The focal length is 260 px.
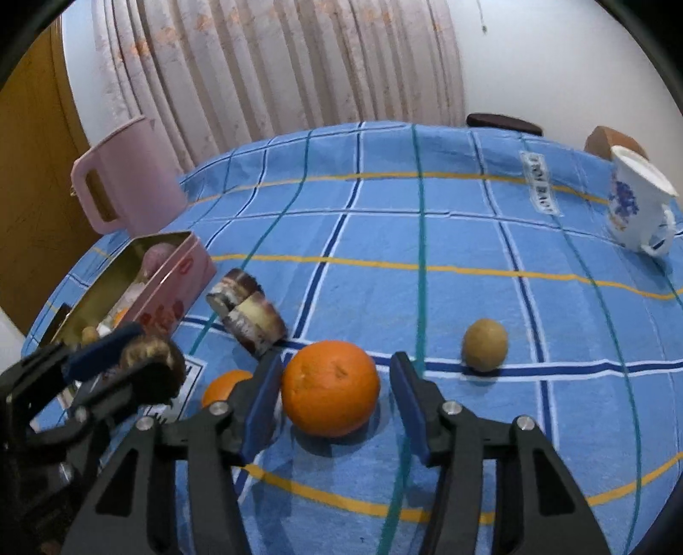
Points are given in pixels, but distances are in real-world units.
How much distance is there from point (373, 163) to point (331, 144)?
73 millimetres

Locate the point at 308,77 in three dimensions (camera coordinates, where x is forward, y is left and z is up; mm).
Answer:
(962, 125, 1063)

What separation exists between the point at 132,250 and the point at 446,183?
1.318ft

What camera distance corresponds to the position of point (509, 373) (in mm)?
115

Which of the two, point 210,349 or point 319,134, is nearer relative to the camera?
point 210,349

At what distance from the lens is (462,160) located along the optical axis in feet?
0.846

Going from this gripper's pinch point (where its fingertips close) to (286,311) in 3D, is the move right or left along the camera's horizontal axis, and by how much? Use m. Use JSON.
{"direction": "left", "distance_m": 0.035}

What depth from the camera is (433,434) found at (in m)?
0.067

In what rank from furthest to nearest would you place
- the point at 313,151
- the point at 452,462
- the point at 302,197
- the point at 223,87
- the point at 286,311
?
the point at 223,87 > the point at 313,151 > the point at 302,197 > the point at 286,311 > the point at 452,462

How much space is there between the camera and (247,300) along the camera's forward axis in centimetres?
15.6

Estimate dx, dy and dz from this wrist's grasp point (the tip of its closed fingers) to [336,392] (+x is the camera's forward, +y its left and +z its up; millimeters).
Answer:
(-32, 0, -3)

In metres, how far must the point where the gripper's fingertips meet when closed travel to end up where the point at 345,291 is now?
0.067

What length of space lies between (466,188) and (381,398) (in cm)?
24.6

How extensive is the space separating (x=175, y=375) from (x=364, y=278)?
139 millimetres

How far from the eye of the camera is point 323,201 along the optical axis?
0.289 meters

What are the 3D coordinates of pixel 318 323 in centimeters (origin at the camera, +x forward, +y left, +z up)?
(17.0, 1.0, -2.0)

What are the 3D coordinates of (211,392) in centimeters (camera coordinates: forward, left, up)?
(11.3, 6.1, -4.9)

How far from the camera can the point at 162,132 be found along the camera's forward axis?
0.688 meters

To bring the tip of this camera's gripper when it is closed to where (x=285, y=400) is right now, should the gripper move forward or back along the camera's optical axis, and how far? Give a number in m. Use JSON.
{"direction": "back", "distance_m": 0.024}

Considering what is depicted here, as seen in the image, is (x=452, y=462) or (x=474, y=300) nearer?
(x=452, y=462)

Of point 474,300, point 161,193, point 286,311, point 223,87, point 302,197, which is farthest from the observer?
point 223,87

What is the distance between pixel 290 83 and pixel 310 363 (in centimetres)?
132.2

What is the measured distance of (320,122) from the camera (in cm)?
115.0

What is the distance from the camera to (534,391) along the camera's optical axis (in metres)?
0.102

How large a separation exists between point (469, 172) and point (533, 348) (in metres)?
0.228

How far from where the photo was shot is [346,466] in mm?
105

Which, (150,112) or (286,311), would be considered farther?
(150,112)
